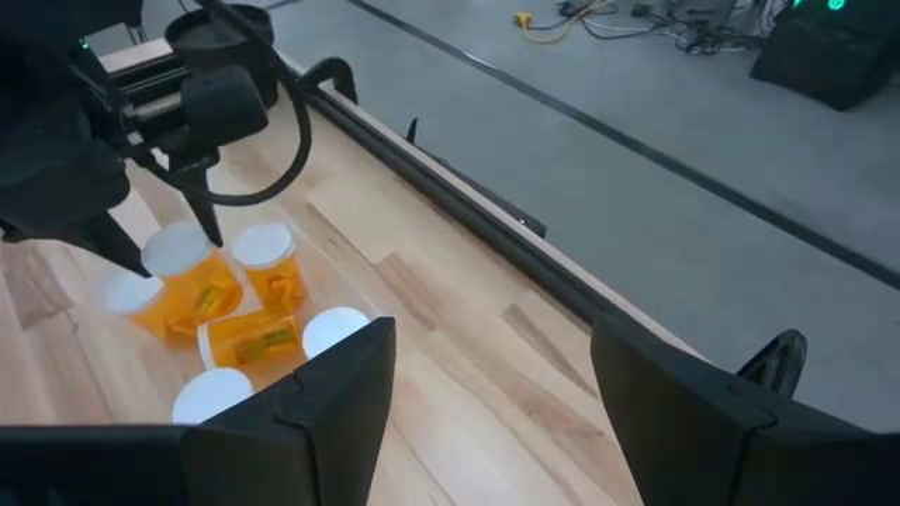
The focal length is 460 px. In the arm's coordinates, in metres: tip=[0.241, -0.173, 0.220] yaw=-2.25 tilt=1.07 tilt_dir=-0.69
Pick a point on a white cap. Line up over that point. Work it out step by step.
White cap: at (220, 387)
Going straight down, the gripper lands: below the picture
Error right in the picture ≈ -0.150 m
Error up in the picture ≈ 0.061 m
Picture right, in the arm's axes = (cos(yaw), sin(yaw)) = (cos(-2.25), sin(-2.25)) = (-0.628, -0.778)
Picture up, in the arm's axes = (-sin(yaw), cos(yaw)) = (0.778, -0.628)
Move = error right * picture right + error up * picture up = -0.150 * (-0.628, -0.778) + 0.061 * (0.778, -0.628) = (0.142, 0.078) m
New position = tip + move = (0.241, -0.173) + (0.142, 0.078) = (0.383, -0.095) m
Distance to move = sqrt(0.142^2 + 0.078^2) = 0.162 m
Lined up to begin with (within 0.02 m)? 0.162 >= 0.02, so no
